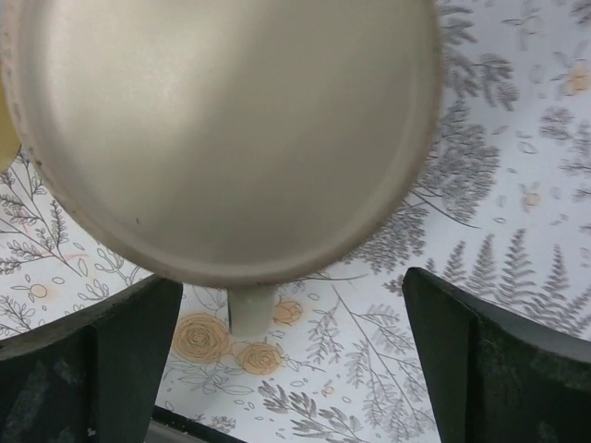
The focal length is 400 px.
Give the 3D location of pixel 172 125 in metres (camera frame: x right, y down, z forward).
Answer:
(-0.028, -0.022, 0.092)

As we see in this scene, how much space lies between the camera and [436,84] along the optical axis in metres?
0.094

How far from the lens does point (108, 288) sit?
230 mm

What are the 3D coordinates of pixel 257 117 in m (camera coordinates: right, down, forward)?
(-0.009, -0.024, 0.092)

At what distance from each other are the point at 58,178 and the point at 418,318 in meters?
0.114

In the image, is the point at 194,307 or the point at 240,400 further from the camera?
the point at 240,400

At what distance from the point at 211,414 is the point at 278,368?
6.1 centimetres

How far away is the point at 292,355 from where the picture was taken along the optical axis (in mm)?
262

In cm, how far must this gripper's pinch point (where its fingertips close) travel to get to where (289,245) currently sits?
4.7

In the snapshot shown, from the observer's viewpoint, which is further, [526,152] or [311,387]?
[311,387]

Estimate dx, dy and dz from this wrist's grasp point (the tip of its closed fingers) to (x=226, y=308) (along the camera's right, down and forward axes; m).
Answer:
(-0.041, 0.033, 0.094)

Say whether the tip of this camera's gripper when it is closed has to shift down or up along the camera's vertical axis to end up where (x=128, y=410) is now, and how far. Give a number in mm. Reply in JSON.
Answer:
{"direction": "down", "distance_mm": 29}

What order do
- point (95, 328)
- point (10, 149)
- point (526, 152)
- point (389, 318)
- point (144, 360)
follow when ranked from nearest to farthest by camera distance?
point (95, 328)
point (144, 360)
point (10, 149)
point (526, 152)
point (389, 318)

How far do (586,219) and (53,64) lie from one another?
281 mm

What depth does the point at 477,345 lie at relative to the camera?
9.0 cm

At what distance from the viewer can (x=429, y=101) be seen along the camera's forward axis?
0.094 metres

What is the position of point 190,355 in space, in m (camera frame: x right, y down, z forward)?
(-0.067, 0.086, 0.254)

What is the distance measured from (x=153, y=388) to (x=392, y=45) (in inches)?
4.53

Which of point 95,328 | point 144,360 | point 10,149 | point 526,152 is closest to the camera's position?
point 95,328

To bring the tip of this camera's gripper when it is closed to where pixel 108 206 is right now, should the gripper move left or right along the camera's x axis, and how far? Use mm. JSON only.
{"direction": "left", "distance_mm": 45}

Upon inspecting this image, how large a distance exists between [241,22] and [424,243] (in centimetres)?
18.6

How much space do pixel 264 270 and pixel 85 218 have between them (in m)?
0.047

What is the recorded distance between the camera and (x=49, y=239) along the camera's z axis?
0.215 meters

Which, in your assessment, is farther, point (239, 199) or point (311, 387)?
point (311, 387)

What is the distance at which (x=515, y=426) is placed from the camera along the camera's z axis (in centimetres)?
7.4

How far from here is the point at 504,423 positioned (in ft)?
0.257

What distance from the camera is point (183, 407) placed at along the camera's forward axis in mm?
271
